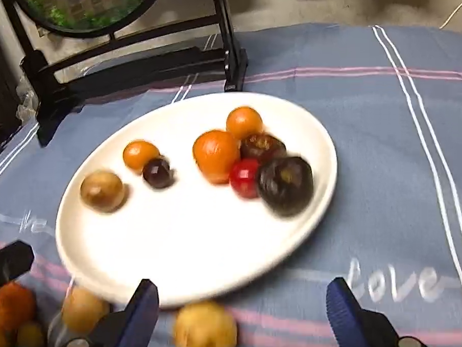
To put the dark purple fruit at x=284, y=180 on the opposite side of the tan round fruit at x=204, y=332 in the camera's view, should it be moved left or right? Answer: left
Measuring horizontal pixel position from the image's left edge, is the dark purple fruit at x=284, y=180 farther from that edge than the tan round fruit at x=204, y=332? Answer: yes
